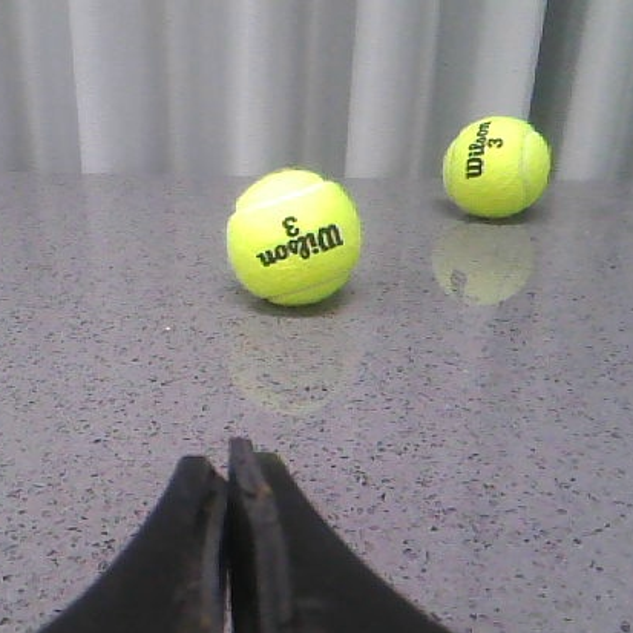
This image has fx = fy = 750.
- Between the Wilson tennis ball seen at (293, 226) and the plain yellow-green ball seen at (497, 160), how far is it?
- I get 20.5cm.
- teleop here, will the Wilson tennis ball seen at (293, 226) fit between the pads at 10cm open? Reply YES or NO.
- YES
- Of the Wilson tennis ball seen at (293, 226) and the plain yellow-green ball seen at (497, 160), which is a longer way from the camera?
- Farther: the plain yellow-green ball
